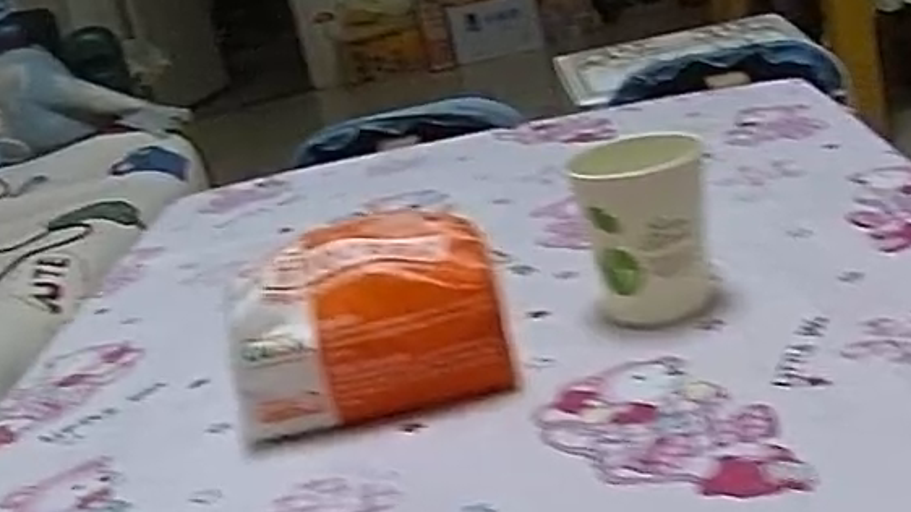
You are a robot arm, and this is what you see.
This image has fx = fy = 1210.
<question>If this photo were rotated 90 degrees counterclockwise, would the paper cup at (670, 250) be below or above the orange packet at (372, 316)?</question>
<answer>above</answer>
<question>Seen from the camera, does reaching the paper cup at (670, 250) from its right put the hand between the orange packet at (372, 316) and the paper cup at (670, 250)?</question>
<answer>no</answer>
